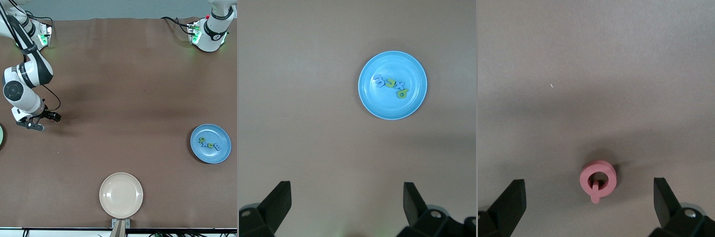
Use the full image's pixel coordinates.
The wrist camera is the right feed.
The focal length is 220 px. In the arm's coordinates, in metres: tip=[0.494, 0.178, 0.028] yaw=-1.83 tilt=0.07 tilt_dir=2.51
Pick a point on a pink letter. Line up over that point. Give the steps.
Pink letter: pixel (598, 178)
Where the gripper would land: (592, 165)
Offset right in the image ≈ 0.004 m
Offset up in the image ≈ -0.016 m
Image right, in the arm's axes = (cos(yaw), sin(yaw)) = (cos(-1.83), sin(-1.83)) = (-0.256, -0.967)
Image up, in the arm's axes = (-sin(yaw), cos(yaw)) = (0.967, -0.256)
Move = offset right × image right + offset up × image up = 0.004 × (-0.256, -0.967) + (-0.016) × (0.967, -0.256) = (-0.016, 0.000) m
Goal = tip + move = (0.494, 0.178) + (-0.016, 0.000) = (0.478, 0.178) m
Length of the move = √((-0.016)² + 0.000²) = 0.016 m
Lined up already (within 0.02 m)? 0.016 < 0.02, so yes
